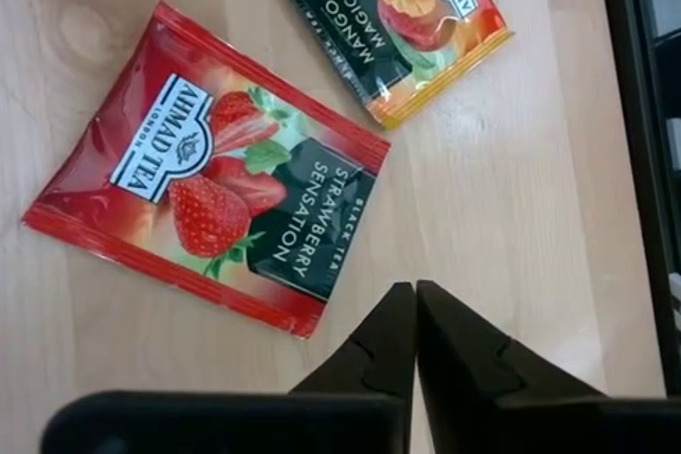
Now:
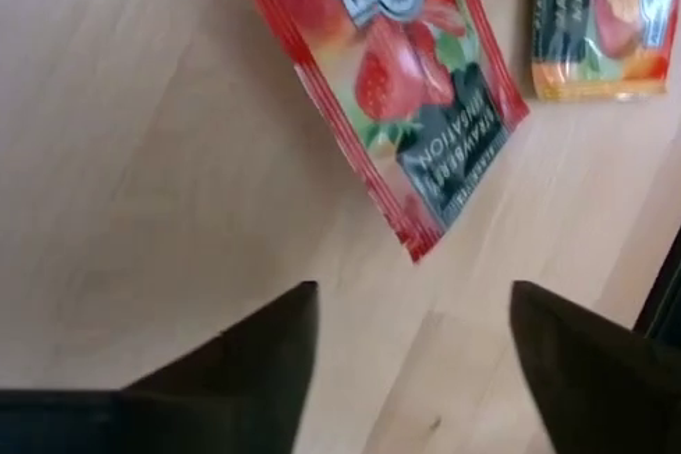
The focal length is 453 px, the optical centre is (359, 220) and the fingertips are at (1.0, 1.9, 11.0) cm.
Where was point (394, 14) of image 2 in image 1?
[187, 171]
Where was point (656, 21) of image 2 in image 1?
out of view
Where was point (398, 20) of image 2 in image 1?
[194, 172]
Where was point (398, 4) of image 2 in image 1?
[187, 161]
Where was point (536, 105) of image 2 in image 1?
[392, 131]
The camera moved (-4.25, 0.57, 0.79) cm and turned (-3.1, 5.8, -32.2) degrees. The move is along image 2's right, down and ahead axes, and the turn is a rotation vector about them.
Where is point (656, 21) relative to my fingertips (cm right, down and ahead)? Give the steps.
Match in image 1: out of view, so can't triangulate
Depth ≈ 15.7 cm
Right of the camera ≈ 10.5 cm
Down from the camera ≈ -7.0 cm
From the fingertips = (right, down, depth) − fingertips = (10.5, -7.0, 15.7) − (1.0, 1.9, 11.0) = (9.5, -8.9, 4.7) cm
Is that point where the fingertips would close? no
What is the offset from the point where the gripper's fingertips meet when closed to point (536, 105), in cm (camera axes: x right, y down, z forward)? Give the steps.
Match in image 1: (392, 131)
Lens distortion: small
Corrected for the turn = (392, 131) rotated by (3.1, -5.8, 32.2) degrees = (398, 126)
Parallax in x = 398 − 536 = -138 px
Pixels from centre = 398 − 359 = 39 px
Depth = (focal length × move right − pixels from centre × move ahead) ÷ parallax = (453 × (-4.25) − 39 × 0.79) ÷ (-138) = (-1925.25 − 30.81) ÷ (-138) = -1956.06 ÷ (-138) = 14.2 cm
Right of the camera = (x − centre x) × depth ÷ focal length = (536 − 359) × 14.2 ÷ 453 = 5.5 cm
Down from the camera = (y − centre y) × depth ÷ focal length = (105 − 220) × 14.2 ÷ 453 = -3.6 cm
From the fingertips = (right, down, depth) − fingertips = (5.5, -3.6, 14.2) − (1.0, 1.9, 11.0) = (4.5, -5.5, 3.2) cm
Is that point where the fingertips would close? no
